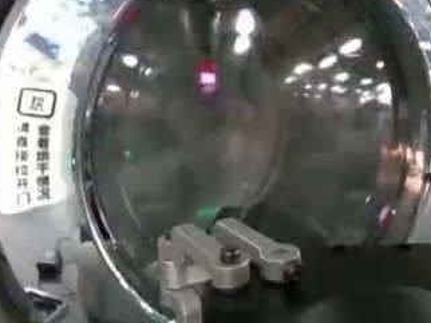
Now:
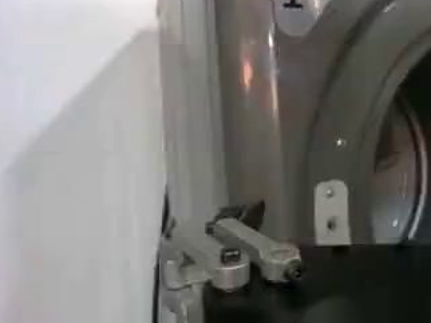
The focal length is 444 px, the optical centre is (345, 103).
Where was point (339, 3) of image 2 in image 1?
out of view
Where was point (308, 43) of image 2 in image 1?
out of view
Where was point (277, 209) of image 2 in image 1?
out of view
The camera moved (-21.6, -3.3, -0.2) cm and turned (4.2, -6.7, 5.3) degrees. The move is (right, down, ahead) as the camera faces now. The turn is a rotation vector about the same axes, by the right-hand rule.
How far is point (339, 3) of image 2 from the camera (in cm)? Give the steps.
In image 1: out of view, so can't triangulate
Estimated depth ≈ 40.8 cm
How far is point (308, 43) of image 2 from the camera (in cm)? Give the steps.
In image 1: out of view, so can't triangulate
Estimated depth ≈ 39.2 cm
